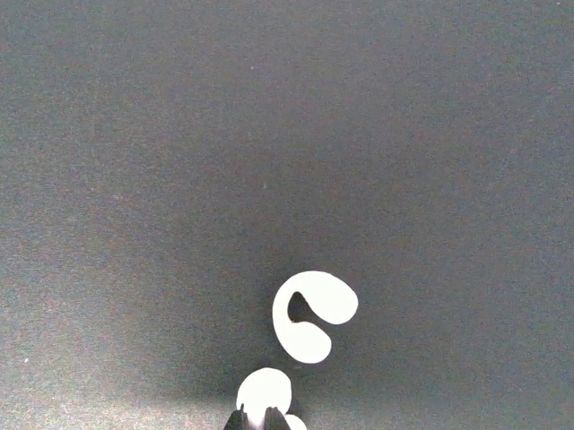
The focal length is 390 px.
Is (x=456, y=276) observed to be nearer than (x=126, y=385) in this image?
No

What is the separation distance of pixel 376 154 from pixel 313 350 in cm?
6.8

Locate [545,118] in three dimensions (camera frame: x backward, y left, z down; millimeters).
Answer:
(-148, -92, -35)

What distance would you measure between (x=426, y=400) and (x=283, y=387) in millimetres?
48

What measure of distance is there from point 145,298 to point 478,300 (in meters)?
0.111

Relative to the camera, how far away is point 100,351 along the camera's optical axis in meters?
0.116

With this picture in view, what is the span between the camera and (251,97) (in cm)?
13.0

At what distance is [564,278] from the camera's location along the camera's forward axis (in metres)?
0.144

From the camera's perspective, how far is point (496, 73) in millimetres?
146

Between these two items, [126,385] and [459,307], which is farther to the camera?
[459,307]

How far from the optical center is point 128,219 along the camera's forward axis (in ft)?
0.395

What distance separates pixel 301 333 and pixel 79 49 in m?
0.117

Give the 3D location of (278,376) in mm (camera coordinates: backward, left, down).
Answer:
(-123, 3, 51)

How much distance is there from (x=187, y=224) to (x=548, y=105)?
0.443ft

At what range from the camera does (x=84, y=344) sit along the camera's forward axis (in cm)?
11.5

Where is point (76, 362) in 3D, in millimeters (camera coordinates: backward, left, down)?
(-114, 66, 46)

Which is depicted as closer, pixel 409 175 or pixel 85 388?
pixel 85 388

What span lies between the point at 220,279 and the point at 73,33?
95mm

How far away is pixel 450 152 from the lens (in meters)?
0.141

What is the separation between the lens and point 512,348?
0.456ft

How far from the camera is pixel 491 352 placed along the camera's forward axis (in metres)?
0.138
